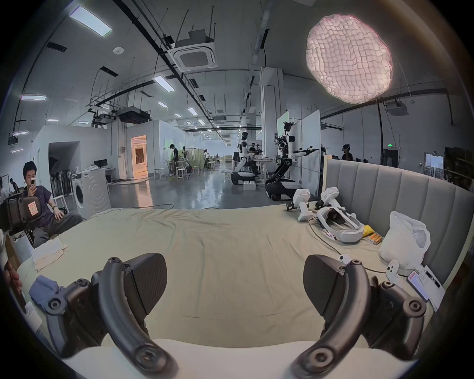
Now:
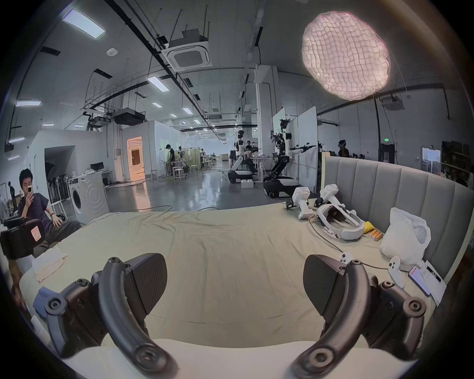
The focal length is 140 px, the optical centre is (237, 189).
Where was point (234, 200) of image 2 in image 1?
[236, 201]
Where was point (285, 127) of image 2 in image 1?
[288, 130]
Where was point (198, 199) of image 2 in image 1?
[200, 200]
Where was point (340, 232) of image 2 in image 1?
[339, 234]
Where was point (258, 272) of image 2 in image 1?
[255, 271]
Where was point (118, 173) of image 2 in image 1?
[122, 170]
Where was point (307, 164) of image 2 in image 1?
[309, 167]
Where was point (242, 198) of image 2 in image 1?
[243, 199]
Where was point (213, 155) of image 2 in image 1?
[216, 156]
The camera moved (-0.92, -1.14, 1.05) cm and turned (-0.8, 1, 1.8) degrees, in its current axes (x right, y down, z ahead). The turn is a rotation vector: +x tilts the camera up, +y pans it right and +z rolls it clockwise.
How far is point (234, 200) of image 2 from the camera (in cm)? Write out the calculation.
In image 1: (236, 201)
Lens distortion: small
Without the rotation = (236, 201) rotated by (0.8, -1, -1.8) degrees = (234, 199)
Parallax in y = 199 - 200 = -1 px, too small to triangulate
Depth by eye ≈ 268.0 cm
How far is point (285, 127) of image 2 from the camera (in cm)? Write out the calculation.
In image 1: (288, 130)
Lens distortion: too large to triangulate
Depth by eye ≈ 246.7 cm
